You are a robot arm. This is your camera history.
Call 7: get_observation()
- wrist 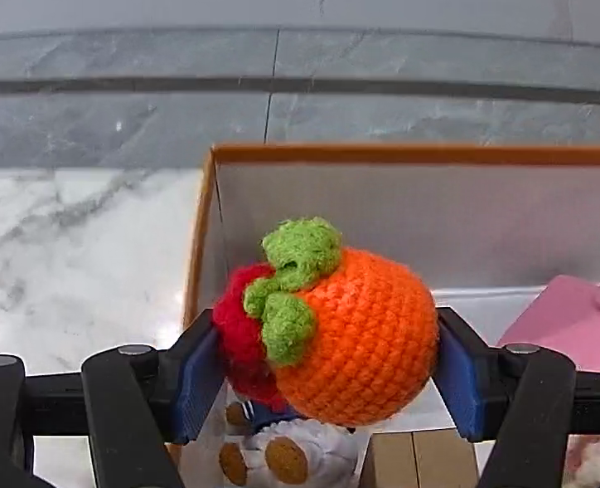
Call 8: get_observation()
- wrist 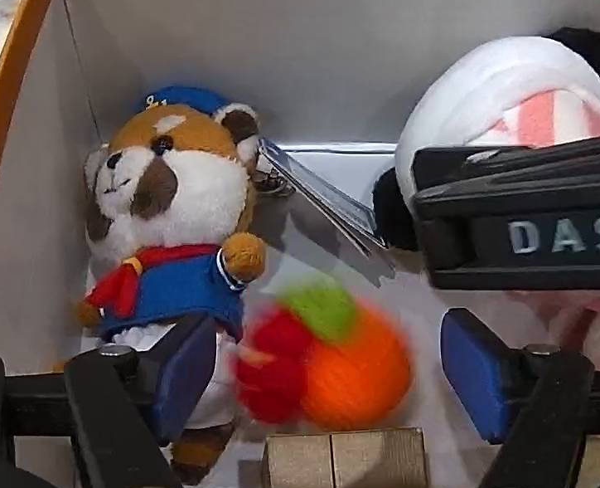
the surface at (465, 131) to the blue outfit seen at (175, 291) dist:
101 mm.
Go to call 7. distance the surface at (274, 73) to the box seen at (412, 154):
993 mm.
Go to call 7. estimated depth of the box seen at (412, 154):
281 mm.
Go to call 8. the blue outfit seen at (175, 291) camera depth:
188 mm.
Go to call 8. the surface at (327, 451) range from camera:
160 mm.
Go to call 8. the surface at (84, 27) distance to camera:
198 mm.
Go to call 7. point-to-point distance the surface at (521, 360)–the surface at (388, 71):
1195 mm.
